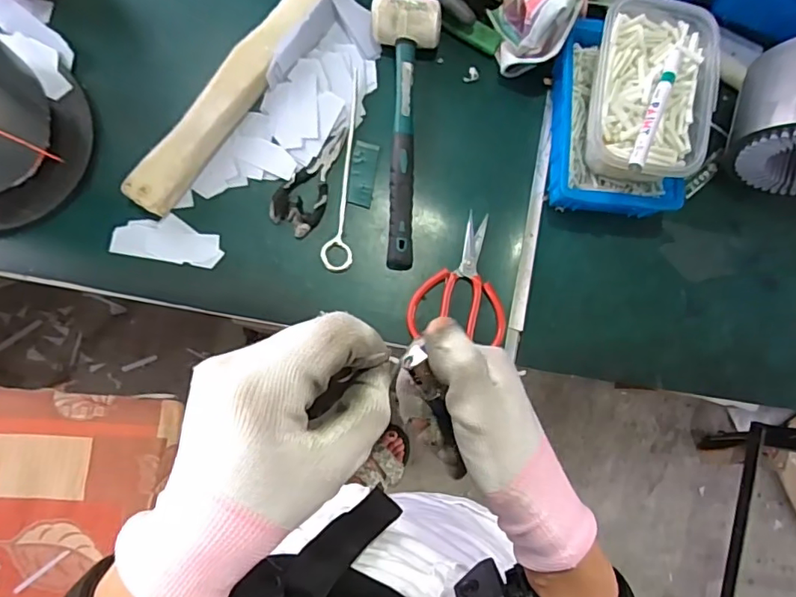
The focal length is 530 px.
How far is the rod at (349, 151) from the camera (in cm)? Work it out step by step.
Endpoints: (354, 68), (347, 269)
Real span ≈ 21.9 cm
Apparent span = sqrt((354 - 347)^2 + (269 - 68)^2) = 201 px
Distance = focal length * real span / apparent span = 530 * 21.9 / 201 = 57.7 cm
